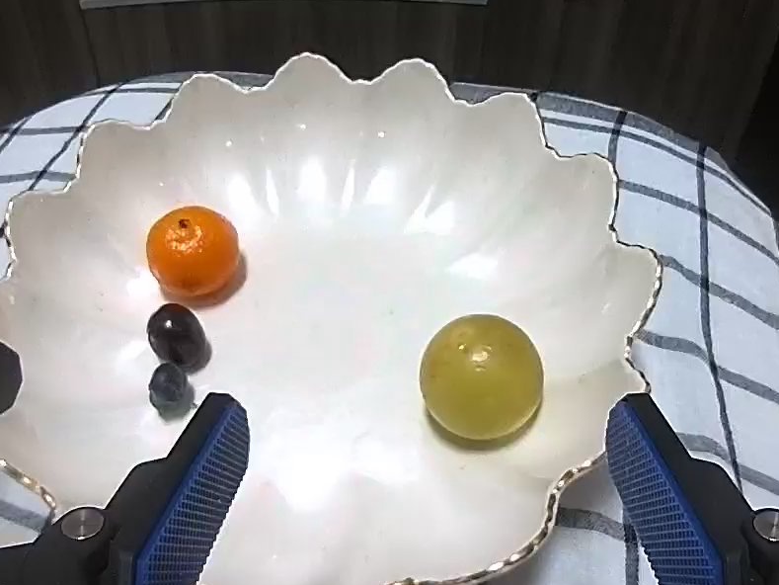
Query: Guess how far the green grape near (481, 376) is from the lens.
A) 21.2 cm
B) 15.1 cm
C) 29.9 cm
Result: A
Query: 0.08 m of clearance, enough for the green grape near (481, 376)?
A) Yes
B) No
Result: A
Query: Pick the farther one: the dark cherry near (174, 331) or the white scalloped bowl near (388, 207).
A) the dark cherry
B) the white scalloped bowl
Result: B
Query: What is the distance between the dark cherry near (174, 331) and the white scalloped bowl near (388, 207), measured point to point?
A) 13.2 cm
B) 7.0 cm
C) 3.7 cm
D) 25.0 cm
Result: A
